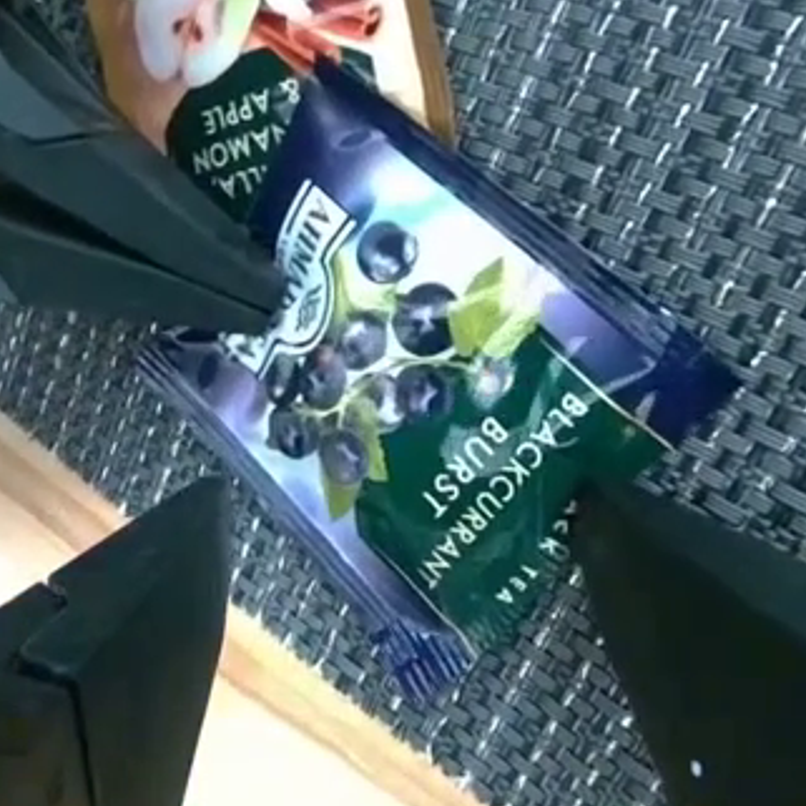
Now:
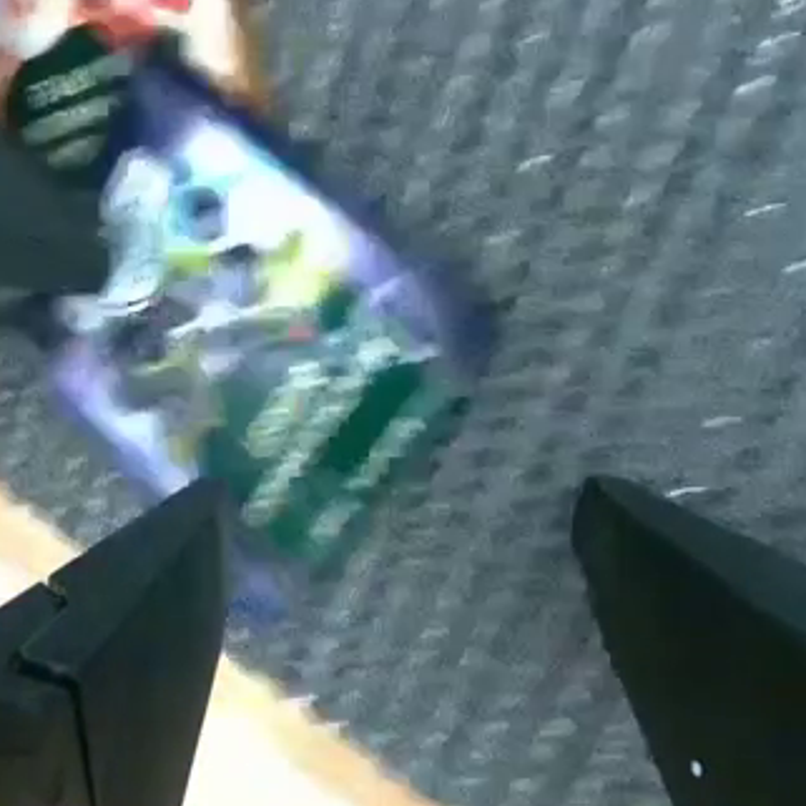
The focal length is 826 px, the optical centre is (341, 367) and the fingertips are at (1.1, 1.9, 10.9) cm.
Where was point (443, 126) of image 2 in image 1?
[660, 162]
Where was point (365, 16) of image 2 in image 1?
[571, 39]
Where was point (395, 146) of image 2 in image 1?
[598, 186]
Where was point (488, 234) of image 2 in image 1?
[711, 283]
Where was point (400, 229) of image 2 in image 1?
[603, 268]
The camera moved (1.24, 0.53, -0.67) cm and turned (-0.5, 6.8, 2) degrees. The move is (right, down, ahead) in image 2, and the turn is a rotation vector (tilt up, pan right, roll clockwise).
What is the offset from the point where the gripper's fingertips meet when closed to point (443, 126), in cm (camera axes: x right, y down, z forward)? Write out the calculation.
Match in image 1: (660, 162)
Lens distortion: small
With the camera's turn undone = (660, 162) rotated by (0.5, -6.8, -2) degrees = (545, 153)
Parallax in x = 545 − 443 = 102 px
Pixels from centre = 545 − 341 = 204 px
Depth = (focal length × move right − pixels from centre × move ahead) ÷ parallax = (826 × 1.24 − 204 × (-0.67)) ÷ 102 = (1024.24 − (-136.68)) ÷ 102 = 1160.92 ÷ 102 = 11.4 cm
Right of the camera = (x − centre x) × depth ÷ focal length = (443 − 341) × 11.4 ÷ 826 = 1.4 cm
Down from the camera = (y − centre y) × depth ÷ focal length = (126 − 367) × 11.4 ÷ 826 = -3.3 cm
Offset = (right, down, depth) − fingertips = (1.4, -3.3, 11.4) − (1.1, 1.9, 10.9) = (0.3, -5.2, 0.5) cm
Between the fingers? no
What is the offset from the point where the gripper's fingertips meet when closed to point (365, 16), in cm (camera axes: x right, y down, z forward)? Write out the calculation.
Match in image 1: (571, 39)
Lens distortion: small
With the camera's turn undone = (571, 39) rotated by (0.5, -6.8, -2) degrees = (458, 33)
Parallax in x = 458 − 365 = 93 px
Pixels from centre = 458 − 341 = 117 px
Depth = (focal length × move right − pixels from centre × move ahead) ÷ parallax = (826 × 1.24 − 117 × (-0.67)) ÷ 93 = (1024.24 − (-78.39)) ÷ 93 = 1102.63 ÷ 93 = 11.9 cm
Right of the camera = (x − centre x) × depth ÷ focal length = (365 − 341) × 11.9 ÷ 826 = 0.3 cm
Down from the camera = (y − centre y) × depth ÷ focal length = (16 − 367) × 11.9 ÷ 826 = -5.1 cm
Offset = (right, down, depth) − fingertips = (0.3, -5.1, 11.9) − (1.1, 1.9, 10.9) = (-0.8, -7.0, 1.0) cm
Between the fingers? no
